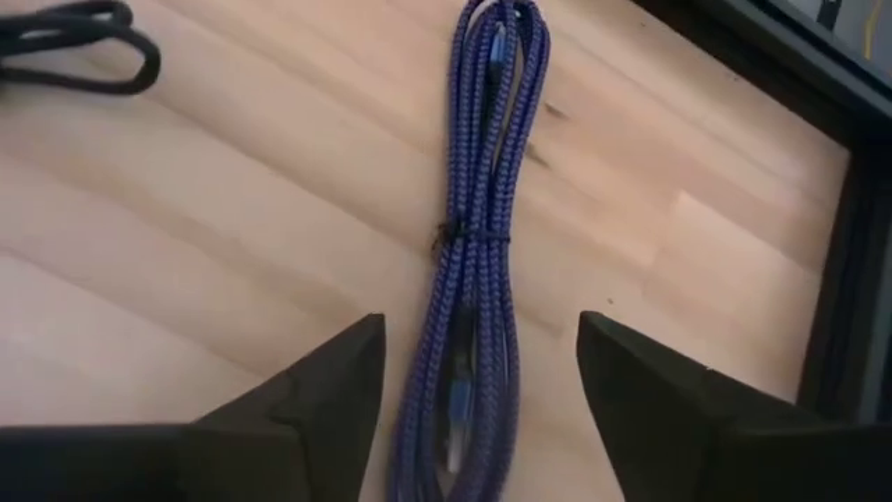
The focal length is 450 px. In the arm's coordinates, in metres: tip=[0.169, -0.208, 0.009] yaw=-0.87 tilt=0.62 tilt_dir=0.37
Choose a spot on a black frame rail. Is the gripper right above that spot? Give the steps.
Black frame rail: pixel (850, 209)
Where the gripper would land: (458, 337)
Gap right in the picture ~ 0.169 m
Gap up in the picture ~ 0.053 m
Picture right, in the arm's axes = (cos(yaw), sin(yaw)) = (cos(-0.87), sin(-0.87)) = (0.645, -0.764)
Picture up, in the arm's axes = (-sin(yaw), cos(yaw)) = (0.764, 0.645)
Move = gap right * picture right + gap up * picture up = 0.169 * (0.645, -0.764) + 0.053 * (0.764, 0.645) = (0.149, -0.095) m
Target = tip + move = (0.169, -0.208) + (0.149, -0.095) = (0.318, -0.303) m
Length of the move = sqrt(0.149**2 + (-0.095)**2) = 0.177 m
Lined up (within 0.02 m)? 0.177 >= 0.02, so no
